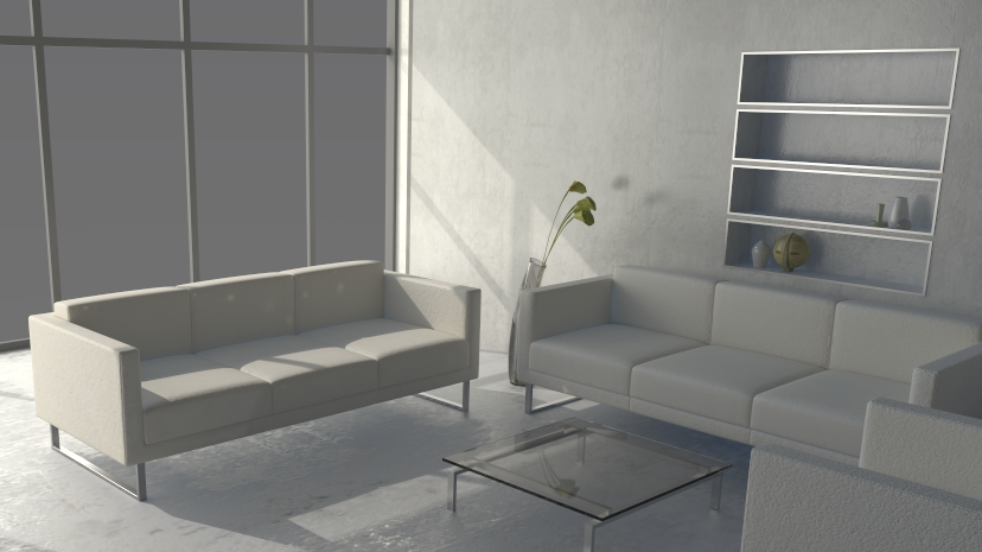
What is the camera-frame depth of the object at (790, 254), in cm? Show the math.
Edges: (775, 261), (806, 241)
Real span across the view: about 17.0 cm
Span in the image = sqrt((806 - 775)^2 + (261 - 241)^2) = 37 px
Focal length: about 1050 px
Distance = focal length * real span / span in the image = 1050 * 17.0 / 37 = 482.4 cm
